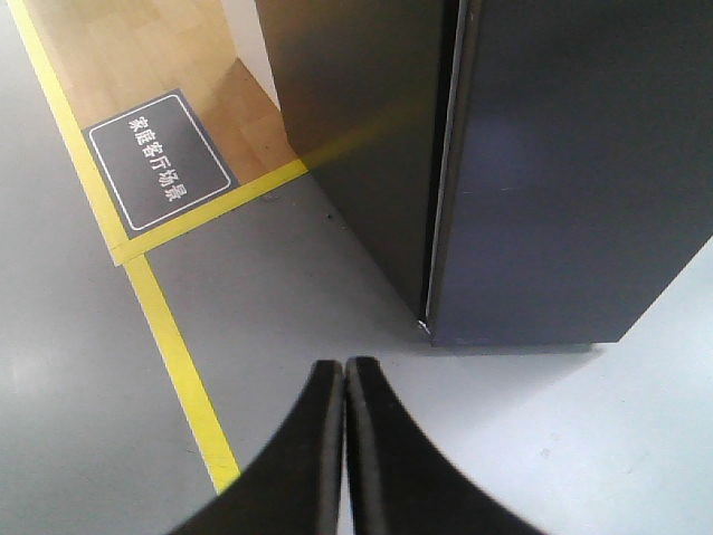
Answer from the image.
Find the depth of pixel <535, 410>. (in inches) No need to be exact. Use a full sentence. Looking through the camera, pixel <535, 410> is about 42 inches away.
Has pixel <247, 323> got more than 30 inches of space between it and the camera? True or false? True.
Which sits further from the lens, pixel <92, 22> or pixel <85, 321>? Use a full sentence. For pixel <85, 321> versus pixel <92, 22>, the deeper object is pixel <92, 22>.
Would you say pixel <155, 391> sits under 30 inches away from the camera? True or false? False.
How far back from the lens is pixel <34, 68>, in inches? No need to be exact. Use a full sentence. Pixel <34, 68> has a depth from the camera of 60 inches.
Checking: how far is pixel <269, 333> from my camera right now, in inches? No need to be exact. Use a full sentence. The depth of pixel <269, 333> is 45 inches.
